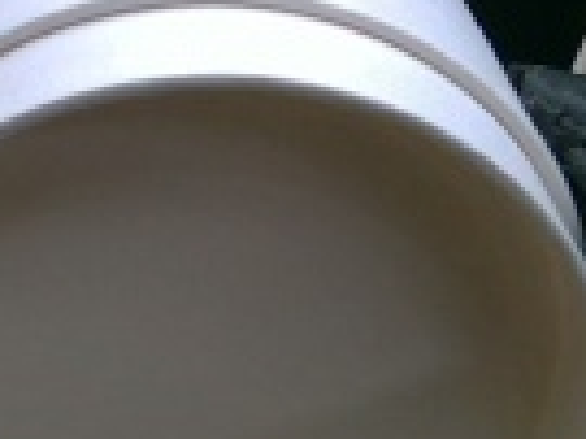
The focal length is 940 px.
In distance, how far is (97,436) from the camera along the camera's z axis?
0.081 m

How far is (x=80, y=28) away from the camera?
0.069 metres

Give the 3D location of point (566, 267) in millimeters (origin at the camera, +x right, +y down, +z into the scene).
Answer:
(20, 3, 77)

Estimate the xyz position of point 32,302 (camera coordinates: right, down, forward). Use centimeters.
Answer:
(-2.1, 0.7, 7.4)

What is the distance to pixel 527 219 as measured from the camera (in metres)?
0.076

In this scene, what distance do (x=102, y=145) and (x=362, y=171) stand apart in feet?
0.065

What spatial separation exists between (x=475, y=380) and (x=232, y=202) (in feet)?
0.085

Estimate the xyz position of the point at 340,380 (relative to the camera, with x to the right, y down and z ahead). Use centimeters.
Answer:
(0.3, 1.3, 8.2)

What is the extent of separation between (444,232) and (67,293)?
0.030m

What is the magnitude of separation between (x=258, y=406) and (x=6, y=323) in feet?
0.072

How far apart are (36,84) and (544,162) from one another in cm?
4.1

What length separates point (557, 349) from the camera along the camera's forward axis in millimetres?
83

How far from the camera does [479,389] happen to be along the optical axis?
0.084 metres

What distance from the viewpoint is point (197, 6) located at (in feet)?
0.233

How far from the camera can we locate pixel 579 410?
83 mm

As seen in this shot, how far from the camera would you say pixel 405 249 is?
7.7cm

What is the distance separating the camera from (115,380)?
0.078 m
